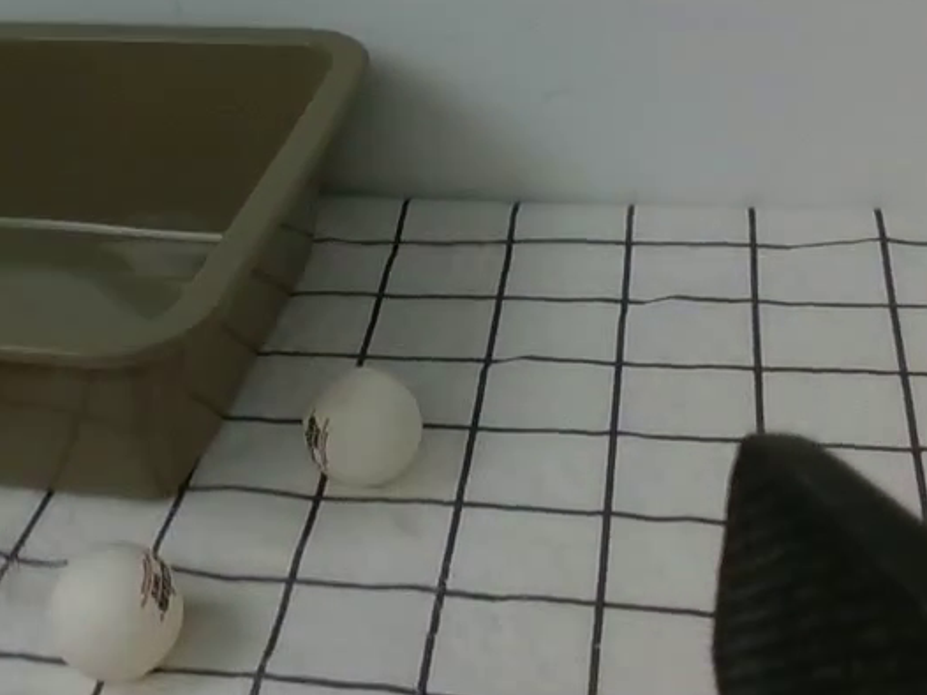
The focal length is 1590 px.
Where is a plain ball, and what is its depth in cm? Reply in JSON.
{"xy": [118, 607], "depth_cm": 46.1}
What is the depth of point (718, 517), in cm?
50.4
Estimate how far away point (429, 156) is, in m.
0.69
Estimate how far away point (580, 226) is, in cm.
66.2
